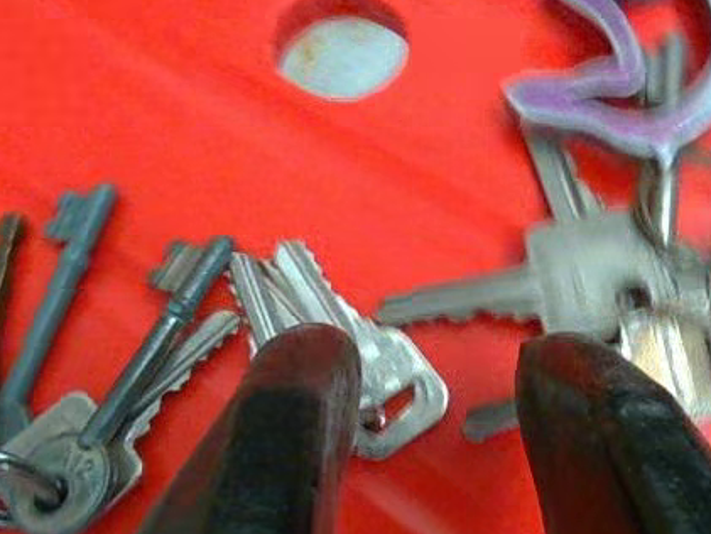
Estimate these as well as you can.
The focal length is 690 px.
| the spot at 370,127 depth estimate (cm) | 15.1 |
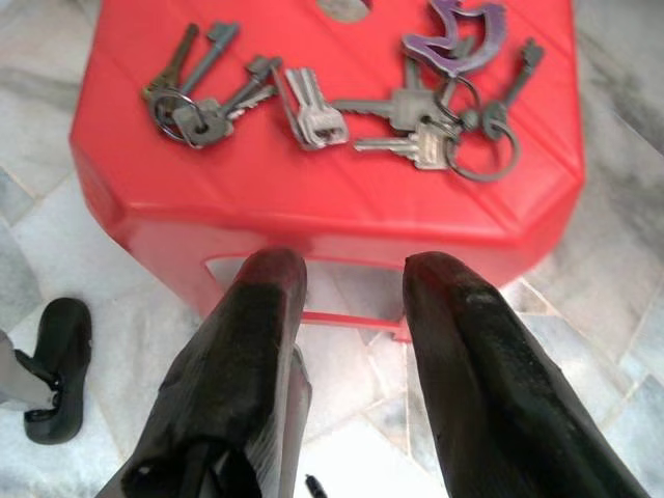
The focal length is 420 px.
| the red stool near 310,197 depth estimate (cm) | 20.8 |
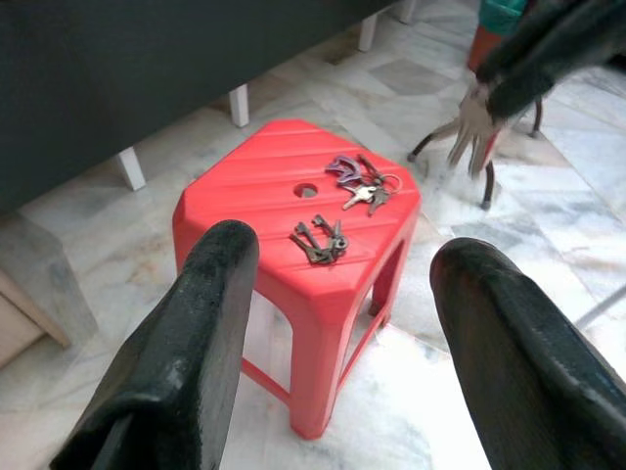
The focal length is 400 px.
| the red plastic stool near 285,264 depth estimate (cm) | 48.7 |
